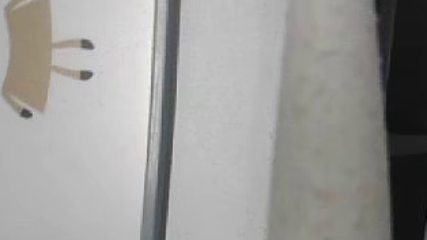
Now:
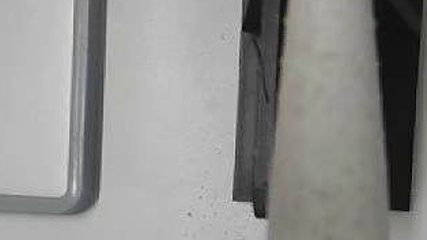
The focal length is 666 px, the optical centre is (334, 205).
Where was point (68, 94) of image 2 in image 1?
[142, 179]
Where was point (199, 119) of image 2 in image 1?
[247, 203]
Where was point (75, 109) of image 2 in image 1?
[147, 191]
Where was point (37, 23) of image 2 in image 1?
[117, 120]
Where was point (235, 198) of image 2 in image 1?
out of view
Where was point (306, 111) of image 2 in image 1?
moved
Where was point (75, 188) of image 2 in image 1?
out of view
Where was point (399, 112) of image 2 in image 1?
[412, 209]
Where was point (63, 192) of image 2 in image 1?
out of view
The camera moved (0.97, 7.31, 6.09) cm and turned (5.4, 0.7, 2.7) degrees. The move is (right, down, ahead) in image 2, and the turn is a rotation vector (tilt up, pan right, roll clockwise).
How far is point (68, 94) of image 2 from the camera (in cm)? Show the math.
In image 1: (142, 179)
Lens distortion: small
With the camera's turn undone = (142, 179) rotated by (-5.4, -0.7, -2.7) degrees = (133, 251)
Parallax in y = 251 - 94 = 157 px
Pixels from centre = 251 - 205 = 46 px
Depth = (focal length * move down - pixels from centre * move ahead) / parallax = (666 * 7.31 - 46 * 6.09) / 157 = (4868.46 - 280.14) / 157 = 4588.32 / 157 = 29.2 cm
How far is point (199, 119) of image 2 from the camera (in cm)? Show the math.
In image 1: (247, 203)
Lens distortion: small
With the camera's turn undone = (247, 203) rotated by (-5.4, -0.7, -2.7) degrees = (240, 270)
Parallax in y = 270 - 119 = 151 px
Pixels from centre = 270 - 205 = 65 px
Depth = (focal length * move down - pixels from centre * move ahead) / parallax = (666 * 7.31 - 65 * 6.09) / 151 = (4868.46 - 395.85) / 151 = 4472.61 / 151 = 29.6 cm
